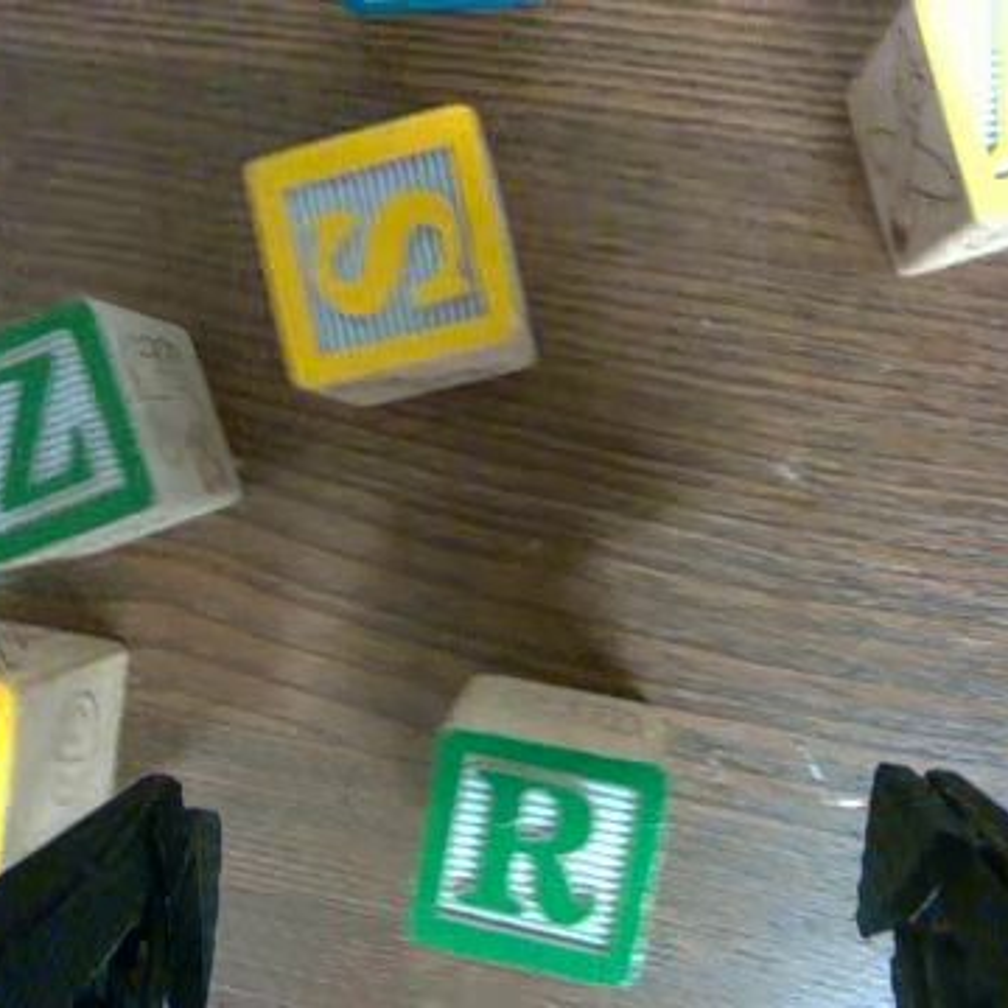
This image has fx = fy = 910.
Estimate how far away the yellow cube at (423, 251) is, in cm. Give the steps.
Physical size ≈ 3.2 cm
Endpoints: (270, 288), (508, 232)
Apparent size = √((508 − 270)² + (288 − 232)²) = 244 px
Depth = focal length × physical size / apparent size = 910 × 3.2 / 244 = 11.9 cm
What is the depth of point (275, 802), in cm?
15.7
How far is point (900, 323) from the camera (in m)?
0.145
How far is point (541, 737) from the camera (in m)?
0.121
